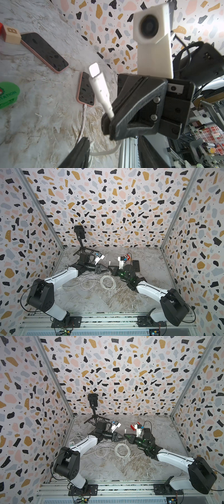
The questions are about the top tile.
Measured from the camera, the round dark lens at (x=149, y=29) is 0.108 metres away.
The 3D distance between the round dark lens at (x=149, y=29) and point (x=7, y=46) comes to 0.370 metres.
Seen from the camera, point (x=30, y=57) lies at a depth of 0.300 metres.
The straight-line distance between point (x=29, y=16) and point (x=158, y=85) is 0.518 metres.
